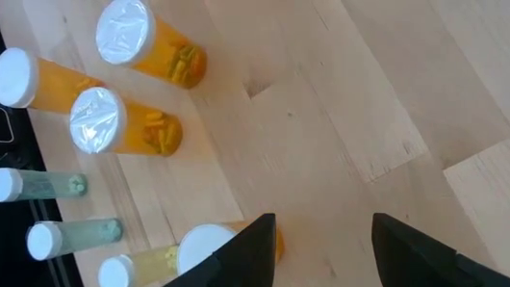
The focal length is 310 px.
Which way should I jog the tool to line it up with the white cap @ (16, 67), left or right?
left

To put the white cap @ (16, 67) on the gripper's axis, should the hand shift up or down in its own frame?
up

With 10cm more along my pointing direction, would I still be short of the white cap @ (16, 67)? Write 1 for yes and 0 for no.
1

